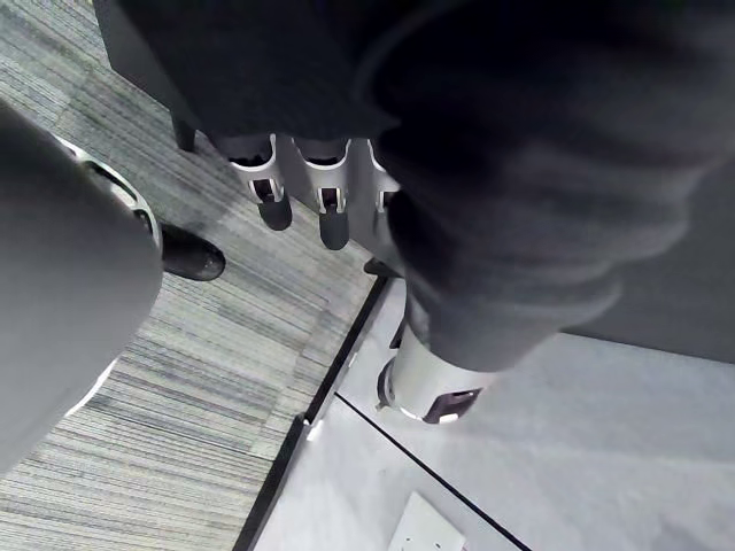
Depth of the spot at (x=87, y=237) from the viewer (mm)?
109
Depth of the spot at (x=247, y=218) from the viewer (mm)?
600
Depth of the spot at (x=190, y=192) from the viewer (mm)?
549
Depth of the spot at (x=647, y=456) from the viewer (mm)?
284
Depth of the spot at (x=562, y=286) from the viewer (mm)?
70
